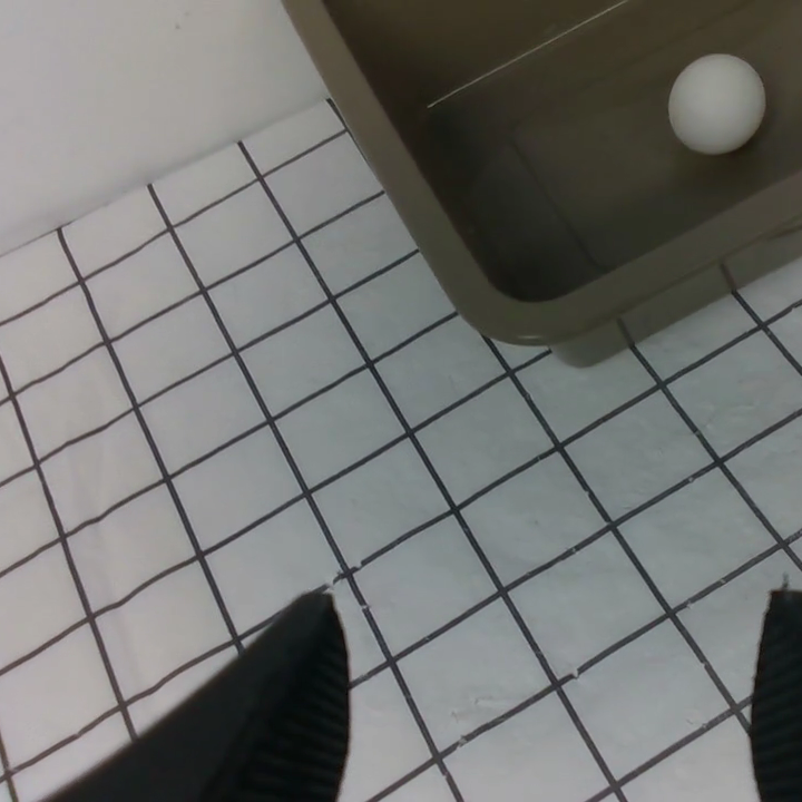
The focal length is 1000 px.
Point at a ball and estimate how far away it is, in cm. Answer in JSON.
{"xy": [719, 93], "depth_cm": 40.9}
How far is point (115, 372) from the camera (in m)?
0.43
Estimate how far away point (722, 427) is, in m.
0.38
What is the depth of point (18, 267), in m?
0.46
